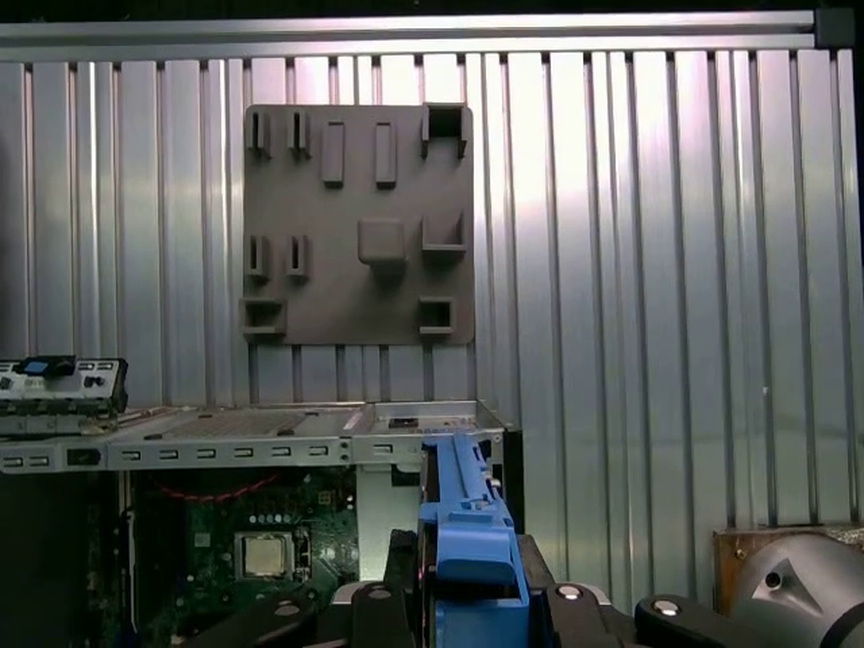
1. Is the square silver processor small enough across to fit a 64 millimeters opening? Return a boolean.
true
